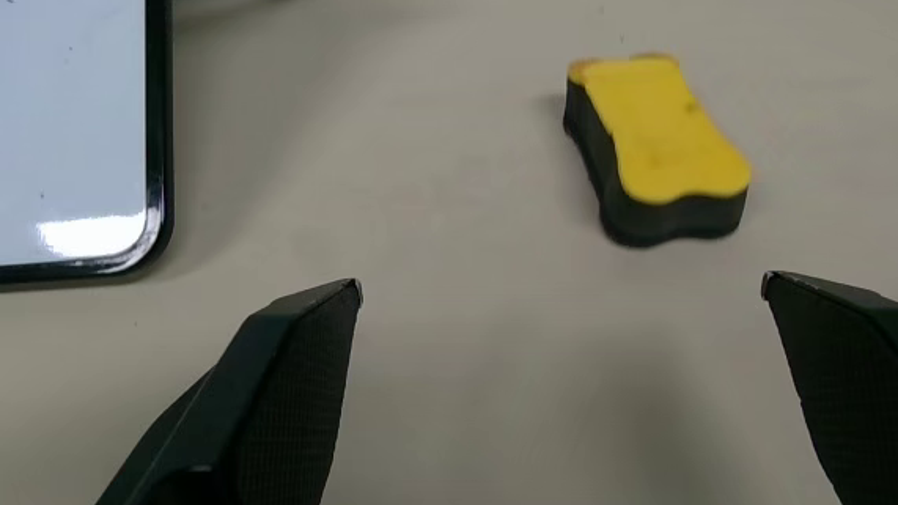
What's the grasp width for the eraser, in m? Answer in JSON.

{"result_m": 0.04}

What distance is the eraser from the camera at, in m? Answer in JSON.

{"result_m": 0.17}

